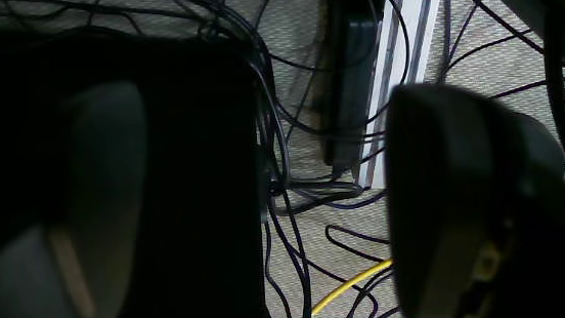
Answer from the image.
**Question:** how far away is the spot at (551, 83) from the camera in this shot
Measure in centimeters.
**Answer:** Approximately 24 centimeters.

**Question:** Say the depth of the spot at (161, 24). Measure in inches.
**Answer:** Approximately 26 inches.

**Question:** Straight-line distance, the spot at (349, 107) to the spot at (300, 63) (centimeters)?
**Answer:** Approximately 9 centimeters.

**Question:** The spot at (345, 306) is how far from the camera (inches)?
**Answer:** Approximately 35 inches.

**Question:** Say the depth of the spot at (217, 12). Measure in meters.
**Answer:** Approximately 0.65 meters.

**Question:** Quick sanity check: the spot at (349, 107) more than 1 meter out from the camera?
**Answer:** No.

